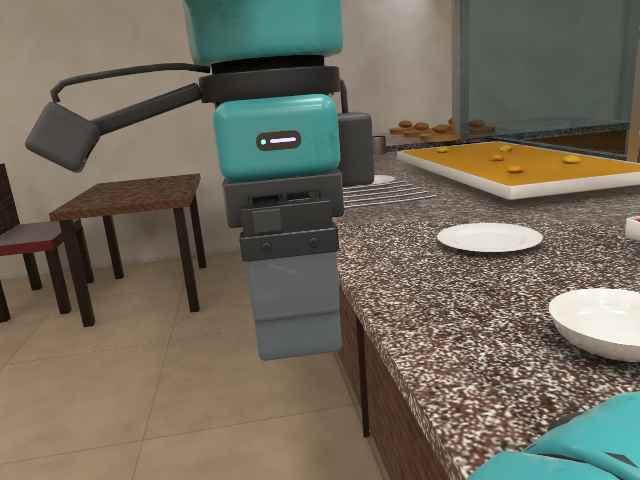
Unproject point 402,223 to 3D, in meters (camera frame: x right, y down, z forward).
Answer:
(0.257, -0.051, 1.556)

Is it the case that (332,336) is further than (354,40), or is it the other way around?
(354,40)

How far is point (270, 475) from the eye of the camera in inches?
71.66

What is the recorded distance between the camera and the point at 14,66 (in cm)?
386.5

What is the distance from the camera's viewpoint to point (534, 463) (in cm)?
13.0

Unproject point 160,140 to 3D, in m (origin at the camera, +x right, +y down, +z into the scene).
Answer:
(-1.336, -0.834, 4.185)

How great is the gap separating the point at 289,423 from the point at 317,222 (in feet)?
6.71

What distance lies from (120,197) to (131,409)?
1487mm

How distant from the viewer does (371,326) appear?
0.83m

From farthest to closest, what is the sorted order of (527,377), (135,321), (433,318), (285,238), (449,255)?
(135,321), (449,255), (433,318), (527,377), (285,238)

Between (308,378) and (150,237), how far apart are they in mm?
2530

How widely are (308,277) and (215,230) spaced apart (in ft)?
14.27

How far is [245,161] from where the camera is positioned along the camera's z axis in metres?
0.21

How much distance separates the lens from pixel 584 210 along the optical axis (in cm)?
153.6

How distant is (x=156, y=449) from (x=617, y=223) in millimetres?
1835

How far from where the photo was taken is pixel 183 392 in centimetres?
238.8

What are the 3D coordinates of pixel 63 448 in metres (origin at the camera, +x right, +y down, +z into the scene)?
(-1.057, 0.859, 2.058)

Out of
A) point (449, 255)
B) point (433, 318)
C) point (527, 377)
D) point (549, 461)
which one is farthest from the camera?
point (449, 255)

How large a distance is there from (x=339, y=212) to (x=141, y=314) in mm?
3365

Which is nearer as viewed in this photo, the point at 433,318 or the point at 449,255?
the point at 433,318

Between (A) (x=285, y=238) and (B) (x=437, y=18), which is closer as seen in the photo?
(A) (x=285, y=238)

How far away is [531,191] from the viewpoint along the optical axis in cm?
159.1

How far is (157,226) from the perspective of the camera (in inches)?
172.10
